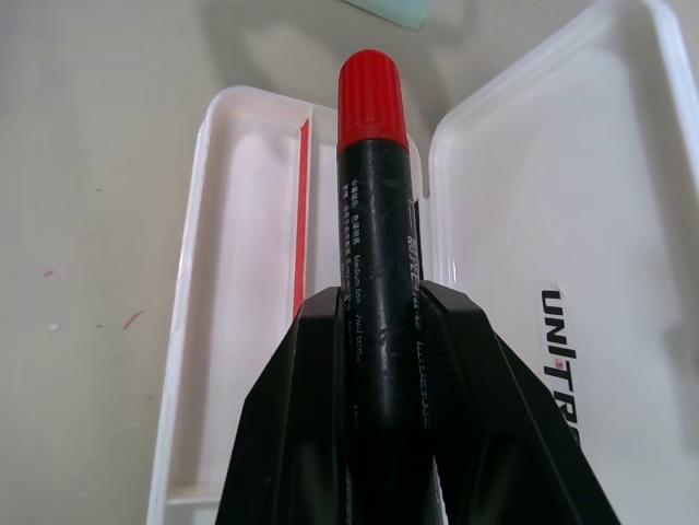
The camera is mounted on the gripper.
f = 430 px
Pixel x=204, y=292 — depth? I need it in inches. 6.1 in
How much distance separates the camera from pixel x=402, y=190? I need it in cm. 9.8 cm
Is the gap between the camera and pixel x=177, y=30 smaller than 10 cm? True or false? false
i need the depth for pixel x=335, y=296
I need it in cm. 9.4 cm
